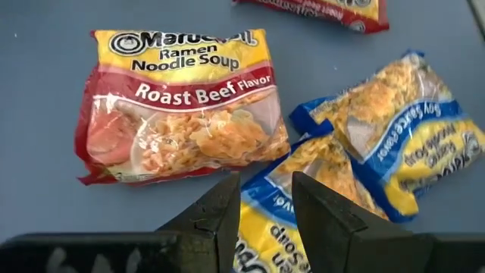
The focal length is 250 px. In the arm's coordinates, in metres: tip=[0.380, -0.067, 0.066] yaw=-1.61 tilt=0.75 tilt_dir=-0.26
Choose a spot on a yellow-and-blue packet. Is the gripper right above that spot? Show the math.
Yellow-and-blue packet: at (276, 220)
Going straight down, the gripper lands at: (250, 194)
Offset right in the image: about 0.015 m
Offset up in the image: about -0.014 m
Image right, in the arm's axes = (cos(yaw), sin(yaw)) = (cos(-1.61), sin(-1.61)) = (-0.039, -0.999)
Image up, in the arm's axes = (-sin(yaw), cos(yaw)) = (0.999, -0.039)
Move = offset right * image right + offset up * image up = 0.015 * (-0.039, -0.999) + (-0.014) * (0.999, -0.039) = (-0.015, -0.014) m
Target = tip + move = (0.380, -0.067) + (-0.015, -0.014) = (0.365, -0.081) m
Distance to move = sqrt((-0.015)^2 + (-0.014)^2) = 0.021 m
Lined up (within 0.02 m)? 0.021 >= 0.02, so no
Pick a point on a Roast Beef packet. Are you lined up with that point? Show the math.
Roast Beef packet: at (178, 102)
Going straight down, the gripper lands at: (250, 194)
Offset right in the image: about -0.044 m
Offset up in the image: about 0.049 m
Image right, in the arm's axes = (cos(yaw), sin(yaw)) = (cos(-1.61), sin(-1.61)) = (-0.039, -0.999)
Image up, in the arm's axes = (-sin(yaw), cos(yaw)) = (0.999, -0.039)
Move = offset right * image right + offset up * image up = -0.044 * (-0.039, -0.999) + 0.049 * (0.999, -0.039) = (0.051, 0.042) m
Target = tip + move = (0.380, -0.067) + (0.051, 0.042) = (0.431, -0.025) m
Distance to move = sqrt(0.051^2 + 0.042^2) = 0.066 m
Lined up (within 0.02 m)? 0.066 >= 0.02, so no
